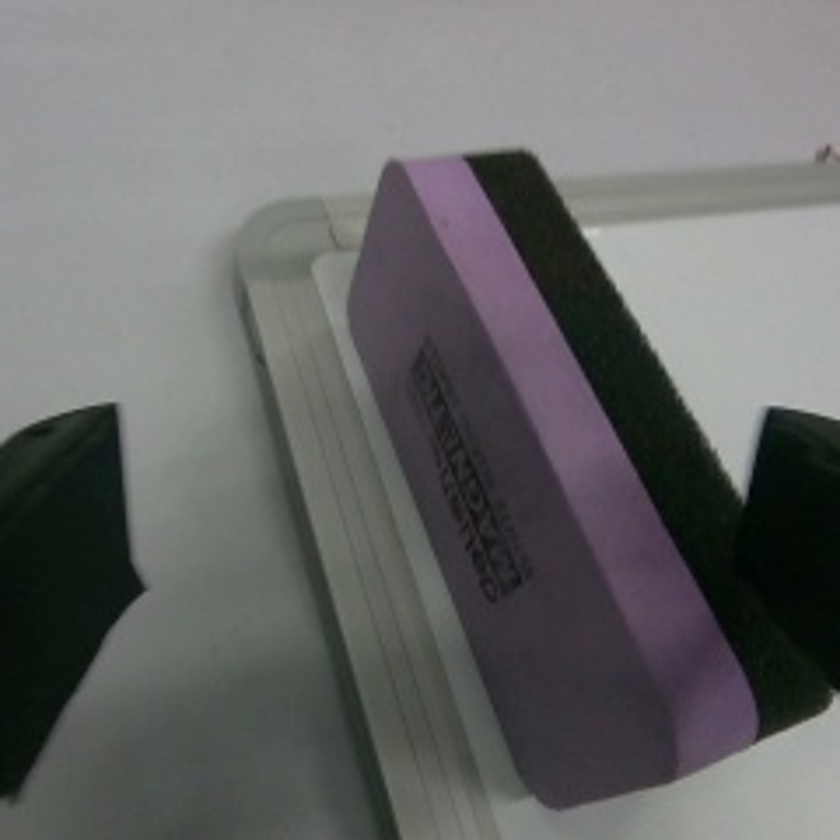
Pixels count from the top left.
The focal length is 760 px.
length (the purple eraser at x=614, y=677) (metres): 0.108
